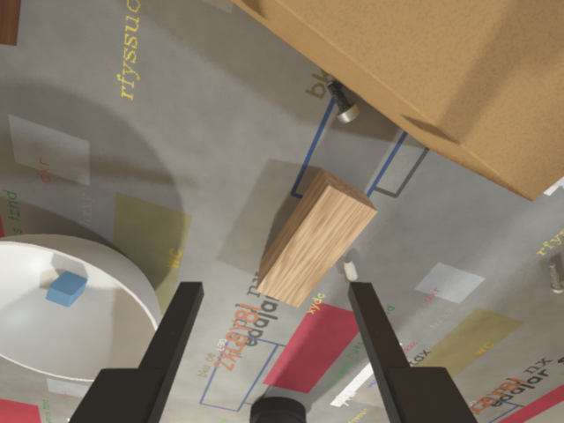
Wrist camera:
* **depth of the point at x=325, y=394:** 37.6 cm.
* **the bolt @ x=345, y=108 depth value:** 17.4 cm.
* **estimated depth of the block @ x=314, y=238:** 19.5 cm.
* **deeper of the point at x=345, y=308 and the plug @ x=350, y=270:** The point at x=345, y=308.
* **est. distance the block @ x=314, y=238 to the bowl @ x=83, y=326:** 28.7 cm.
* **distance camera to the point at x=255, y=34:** 16.4 cm.
